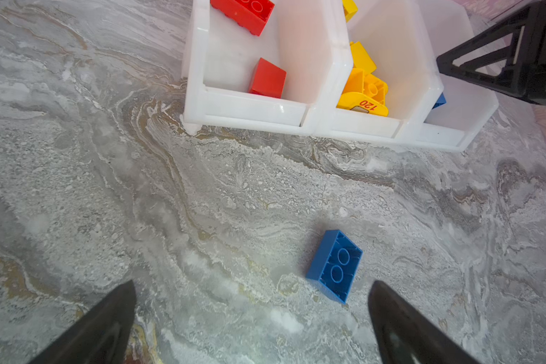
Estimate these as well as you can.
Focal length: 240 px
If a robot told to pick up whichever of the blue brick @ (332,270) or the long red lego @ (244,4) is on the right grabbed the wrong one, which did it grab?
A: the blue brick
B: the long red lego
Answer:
B: the long red lego
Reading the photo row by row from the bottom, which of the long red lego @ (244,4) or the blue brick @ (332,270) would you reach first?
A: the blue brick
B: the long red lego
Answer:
A: the blue brick
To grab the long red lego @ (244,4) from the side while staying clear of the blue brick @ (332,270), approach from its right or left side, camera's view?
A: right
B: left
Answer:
B: left
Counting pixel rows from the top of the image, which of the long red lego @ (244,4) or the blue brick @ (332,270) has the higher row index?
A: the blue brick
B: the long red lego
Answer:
A: the blue brick
